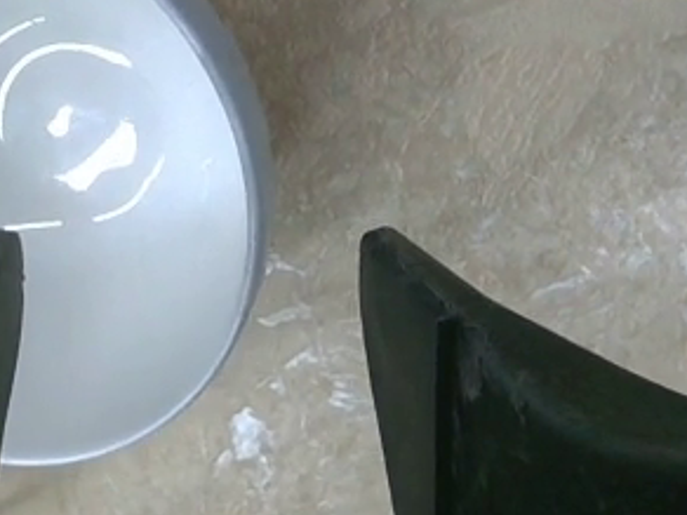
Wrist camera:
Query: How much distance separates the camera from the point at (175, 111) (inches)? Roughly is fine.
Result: 8 inches.
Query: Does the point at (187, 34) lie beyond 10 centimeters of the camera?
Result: Yes.
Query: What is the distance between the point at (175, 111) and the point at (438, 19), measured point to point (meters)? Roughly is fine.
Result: 0.06 meters.
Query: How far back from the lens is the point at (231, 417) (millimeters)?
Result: 259 millimeters.
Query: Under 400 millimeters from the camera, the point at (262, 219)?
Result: Yes.
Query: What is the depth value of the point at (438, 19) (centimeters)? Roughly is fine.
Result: 21 centimeters.
